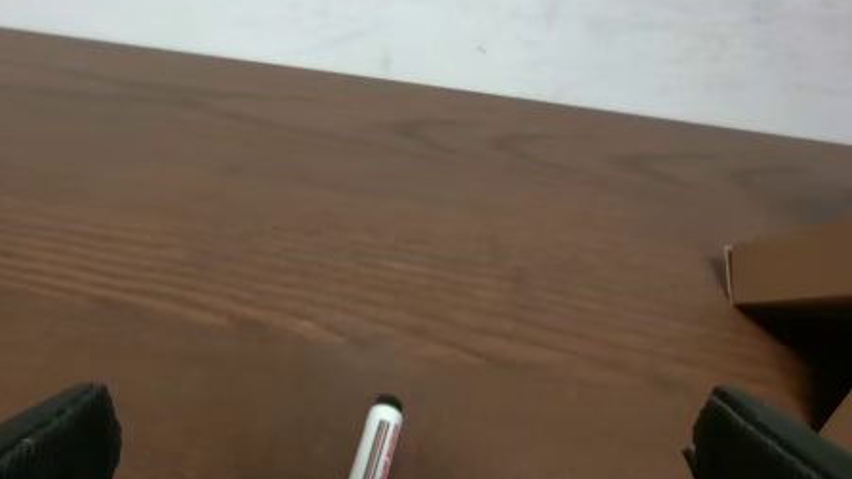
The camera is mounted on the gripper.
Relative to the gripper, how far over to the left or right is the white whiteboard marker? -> 0.006 m left
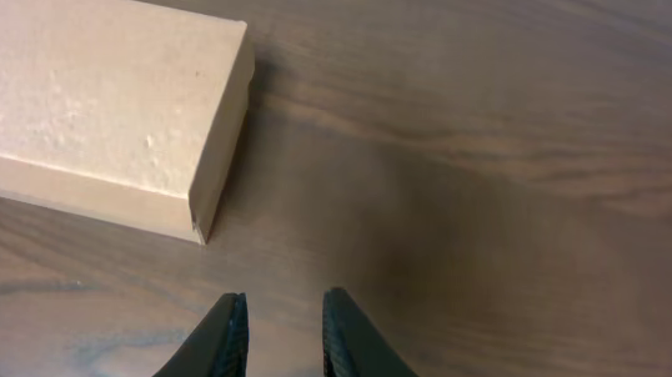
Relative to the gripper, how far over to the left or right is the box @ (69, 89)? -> 0.127 m left
